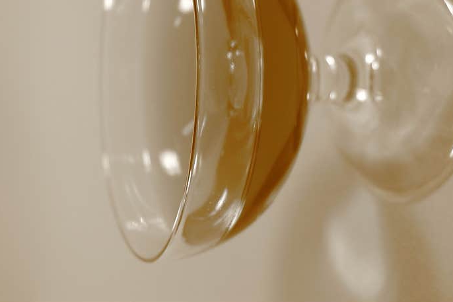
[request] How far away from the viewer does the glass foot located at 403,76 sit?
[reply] 0.220 m.
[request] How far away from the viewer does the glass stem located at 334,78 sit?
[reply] 0.229 m.
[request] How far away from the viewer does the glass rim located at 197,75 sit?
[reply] 0.163 m.
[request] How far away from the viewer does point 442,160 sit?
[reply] 0.215 m.
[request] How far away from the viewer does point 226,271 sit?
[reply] 0.285 m.
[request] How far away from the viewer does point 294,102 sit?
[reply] 0.178 m.
